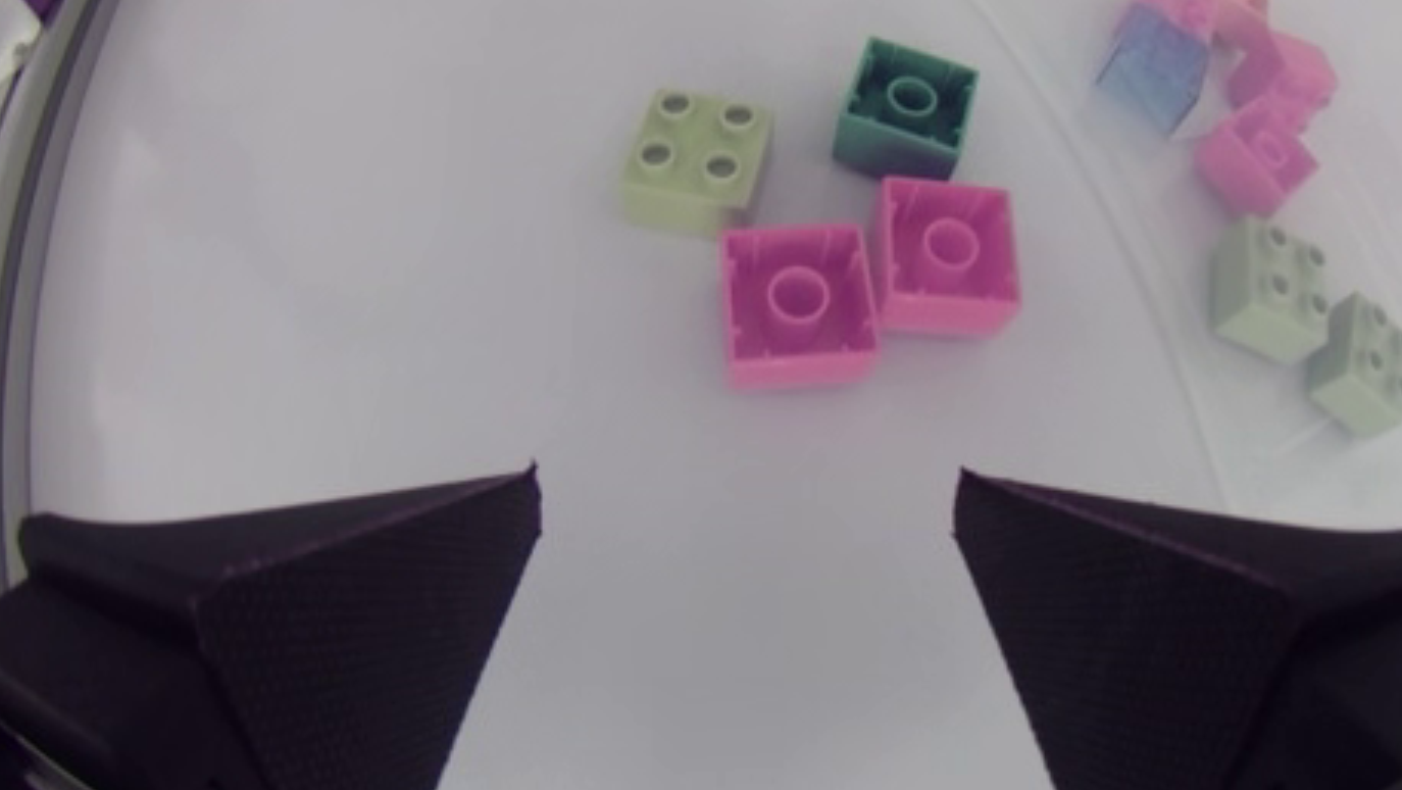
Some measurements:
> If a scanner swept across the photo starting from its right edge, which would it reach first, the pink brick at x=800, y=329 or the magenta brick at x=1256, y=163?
the magenta brick
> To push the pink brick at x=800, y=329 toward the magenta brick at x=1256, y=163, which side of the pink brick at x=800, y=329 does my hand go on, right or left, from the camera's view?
left
